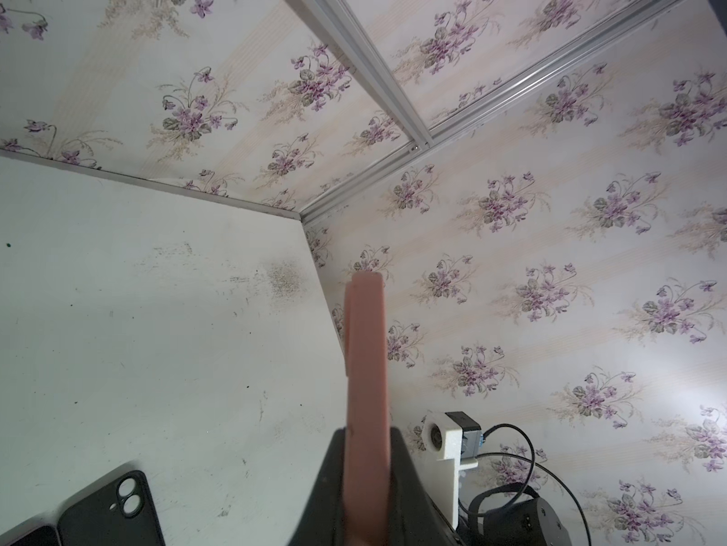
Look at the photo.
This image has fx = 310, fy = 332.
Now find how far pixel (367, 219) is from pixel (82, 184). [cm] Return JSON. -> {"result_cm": 59.0}
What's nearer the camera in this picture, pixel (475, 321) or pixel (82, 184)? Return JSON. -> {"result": "pixel (82, 184)"}
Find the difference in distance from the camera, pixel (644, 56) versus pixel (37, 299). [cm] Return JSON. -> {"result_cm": 25.3}
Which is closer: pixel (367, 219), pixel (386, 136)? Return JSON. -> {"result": "pixel (386, 136)"}
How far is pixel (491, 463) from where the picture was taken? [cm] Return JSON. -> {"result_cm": 74.8}
